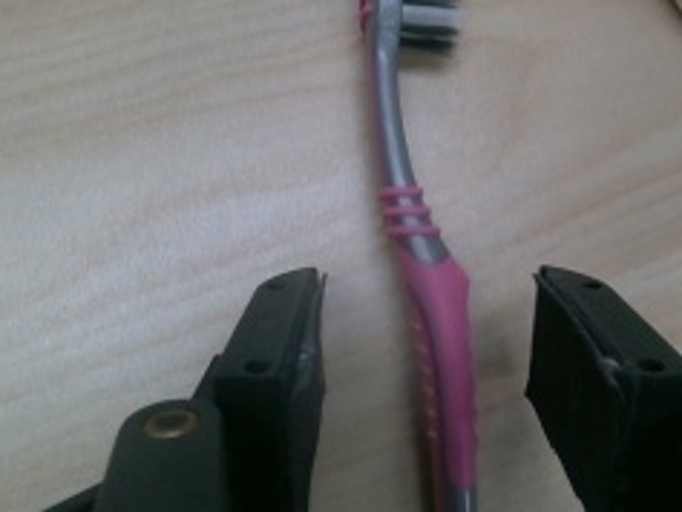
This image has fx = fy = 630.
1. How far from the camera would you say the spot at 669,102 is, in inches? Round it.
5 inches
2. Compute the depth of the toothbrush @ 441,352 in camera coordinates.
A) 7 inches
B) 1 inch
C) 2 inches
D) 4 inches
D
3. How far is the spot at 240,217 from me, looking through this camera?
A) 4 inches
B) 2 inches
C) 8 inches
A
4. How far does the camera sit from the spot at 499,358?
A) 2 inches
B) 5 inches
B
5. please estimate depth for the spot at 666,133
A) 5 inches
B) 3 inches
A
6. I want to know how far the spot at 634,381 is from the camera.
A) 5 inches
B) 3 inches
B
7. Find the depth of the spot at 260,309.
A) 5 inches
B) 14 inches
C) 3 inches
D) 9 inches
C
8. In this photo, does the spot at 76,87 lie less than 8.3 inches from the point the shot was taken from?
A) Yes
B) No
A
